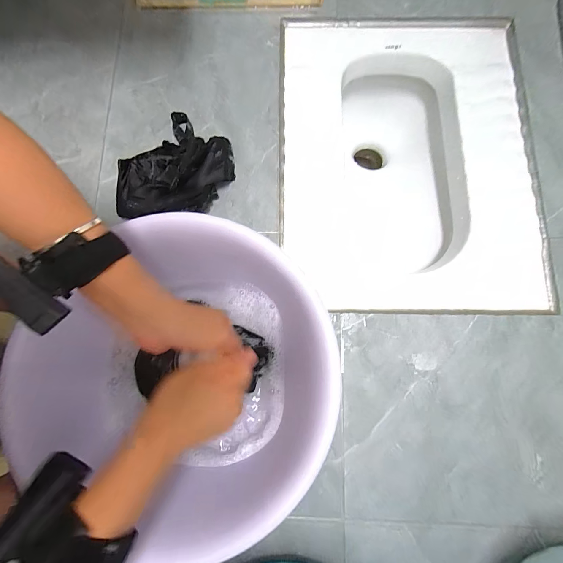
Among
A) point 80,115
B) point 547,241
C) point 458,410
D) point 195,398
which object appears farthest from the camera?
point 80,115

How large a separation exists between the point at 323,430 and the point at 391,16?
2.330 feet

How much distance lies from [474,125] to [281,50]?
373 millimetres

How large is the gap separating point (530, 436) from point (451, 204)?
0.367m

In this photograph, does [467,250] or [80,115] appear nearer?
[467,250]

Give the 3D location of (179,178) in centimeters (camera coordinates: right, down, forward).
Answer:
(-15.6, -15.8, 45.1)

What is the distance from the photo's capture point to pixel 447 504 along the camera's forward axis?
40.2 cm

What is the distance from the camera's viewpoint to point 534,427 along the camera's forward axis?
416 mm

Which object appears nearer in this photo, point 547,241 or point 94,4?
point 547,241

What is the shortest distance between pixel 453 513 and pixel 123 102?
0.824 metres

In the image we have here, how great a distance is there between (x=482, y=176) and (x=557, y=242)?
0.153 meters

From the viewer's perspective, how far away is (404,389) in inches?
16.74

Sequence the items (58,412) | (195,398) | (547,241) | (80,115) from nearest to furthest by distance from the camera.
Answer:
(195,398) → (58,412) → (547,241) → (80,115)

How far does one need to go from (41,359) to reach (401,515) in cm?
51.4

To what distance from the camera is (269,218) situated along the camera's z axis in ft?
1.573

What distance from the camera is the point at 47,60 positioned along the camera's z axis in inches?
21.92

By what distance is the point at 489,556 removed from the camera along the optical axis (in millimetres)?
389

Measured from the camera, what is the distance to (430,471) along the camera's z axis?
40.8 cm

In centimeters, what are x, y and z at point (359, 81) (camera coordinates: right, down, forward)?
(15.8, -40.6, 60.1)

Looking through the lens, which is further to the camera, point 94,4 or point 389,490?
point 94,4

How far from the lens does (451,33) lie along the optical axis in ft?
1.814

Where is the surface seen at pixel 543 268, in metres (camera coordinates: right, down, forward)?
(0.409, -0.021, 0.466)

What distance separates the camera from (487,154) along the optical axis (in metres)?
0.512
